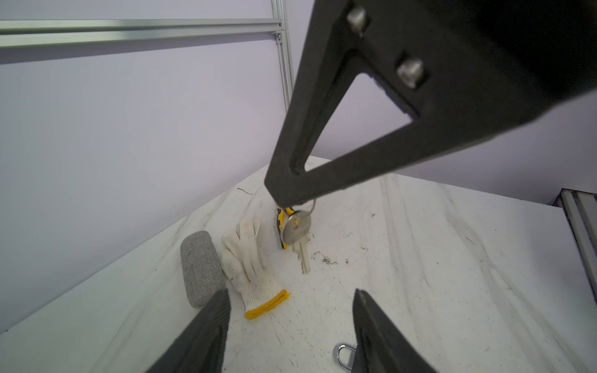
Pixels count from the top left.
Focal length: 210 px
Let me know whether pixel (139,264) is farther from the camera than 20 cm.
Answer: yes
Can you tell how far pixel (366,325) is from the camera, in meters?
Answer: 0.08
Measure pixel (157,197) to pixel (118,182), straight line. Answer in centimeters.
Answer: 8
